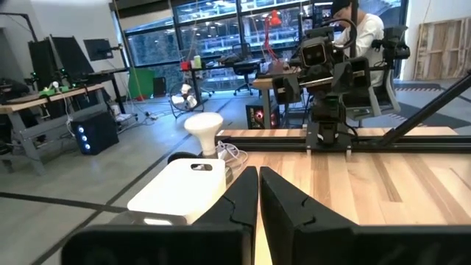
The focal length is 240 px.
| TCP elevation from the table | 28.3 cm. |
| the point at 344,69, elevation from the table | 25.6 cm. |
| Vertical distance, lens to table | 34.5 cm. |
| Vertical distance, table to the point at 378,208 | 0.0 cm. |
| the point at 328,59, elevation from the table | 27.0 cm. |
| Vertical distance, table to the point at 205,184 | 1.7 cm. |
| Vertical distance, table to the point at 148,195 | 6.5 cm. |
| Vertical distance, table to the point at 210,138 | 12.1 cm. |
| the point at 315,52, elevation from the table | 28.7 cm. |
